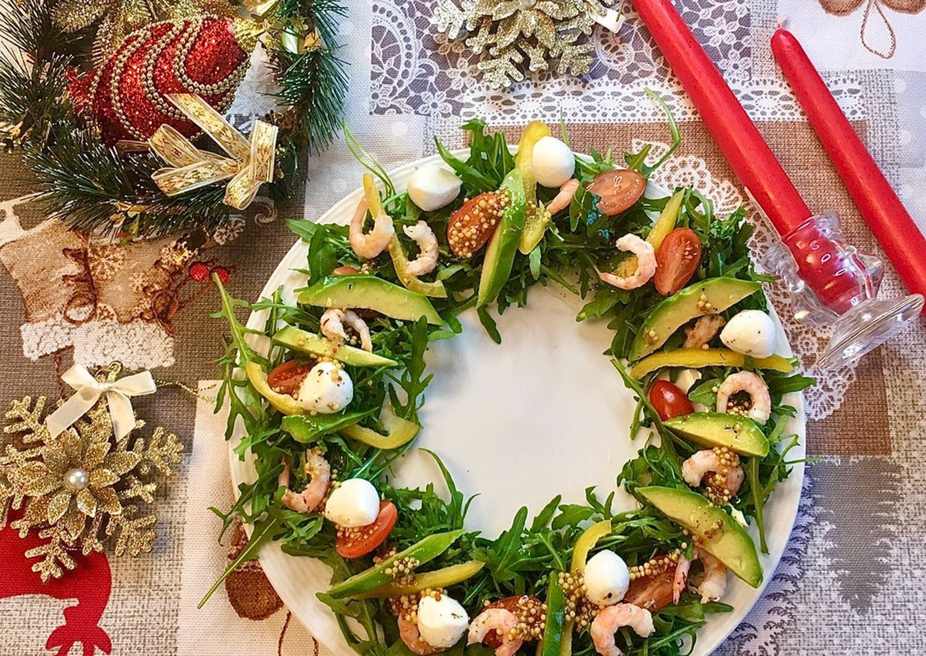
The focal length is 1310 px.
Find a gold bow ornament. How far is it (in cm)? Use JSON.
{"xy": [211, 164], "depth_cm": 62.3}
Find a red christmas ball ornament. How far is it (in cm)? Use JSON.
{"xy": [166, 74], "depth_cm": 60.6}
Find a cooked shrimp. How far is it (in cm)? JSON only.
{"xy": [313, 486], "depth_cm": 59.8}
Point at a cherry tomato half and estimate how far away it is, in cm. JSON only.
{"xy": [677, 261], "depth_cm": 60.8}
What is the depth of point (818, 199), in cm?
66.7
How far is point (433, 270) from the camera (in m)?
0.623
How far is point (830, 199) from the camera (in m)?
0.666
